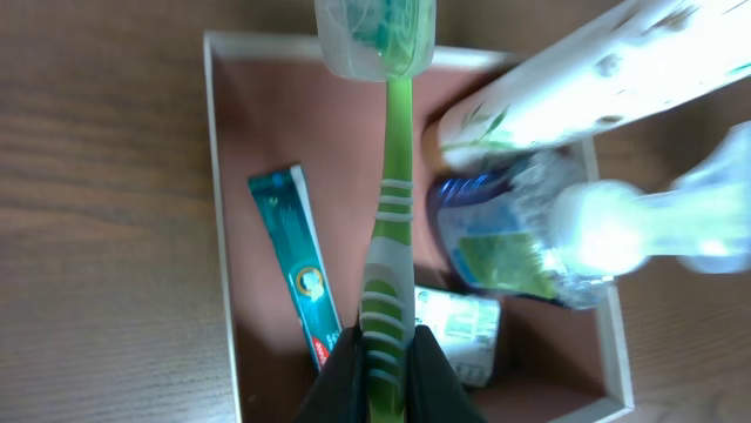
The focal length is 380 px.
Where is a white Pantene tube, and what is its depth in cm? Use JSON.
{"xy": [663, 48], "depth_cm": 12.3}
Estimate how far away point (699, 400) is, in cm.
35.3
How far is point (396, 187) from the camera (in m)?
0.087
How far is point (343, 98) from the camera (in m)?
0.257
